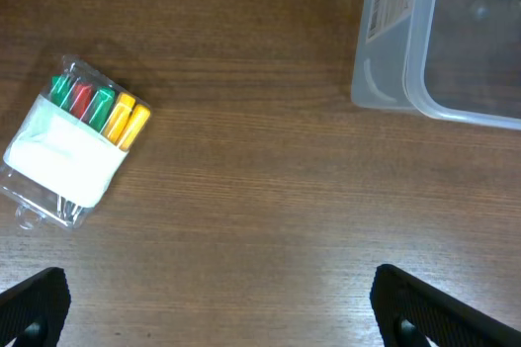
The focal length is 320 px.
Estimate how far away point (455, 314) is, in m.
0.064
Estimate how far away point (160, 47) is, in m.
0.239
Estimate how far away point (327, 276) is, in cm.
26.3
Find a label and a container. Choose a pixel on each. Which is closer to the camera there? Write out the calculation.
Label: pixel (391, 6), depth ~ 19.2 cm
Container: pixel (66, 153), depth ~ 21.8 cm
Comparison: 19.2 < 21.8
Answer: label
